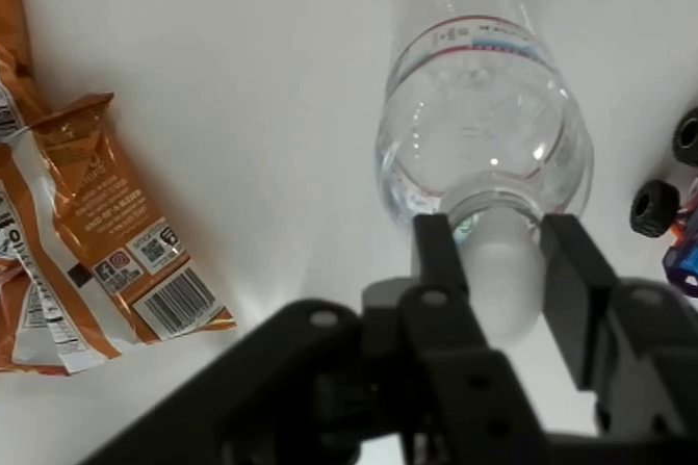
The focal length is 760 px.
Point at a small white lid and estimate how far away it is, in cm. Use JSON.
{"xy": [500, 251], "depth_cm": 16.7}
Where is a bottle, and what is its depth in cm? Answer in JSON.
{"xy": [486, 160], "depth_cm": 20.7}
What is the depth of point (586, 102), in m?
0.356
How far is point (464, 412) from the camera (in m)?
0.092
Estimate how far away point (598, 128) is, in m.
0.361
